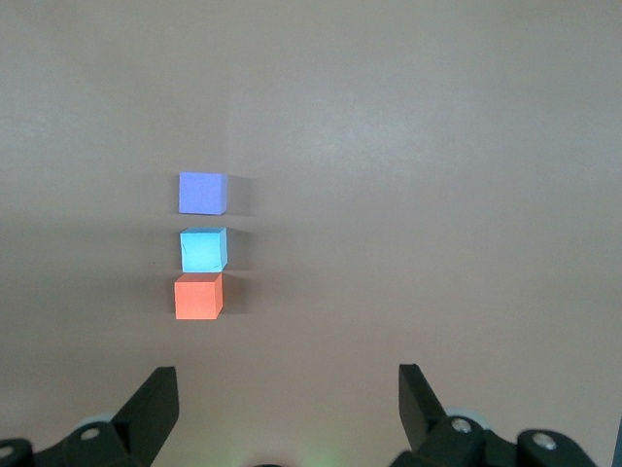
1. How far is the blue block near 204,243 from the end of the gripper fingers, in cm?
42.8
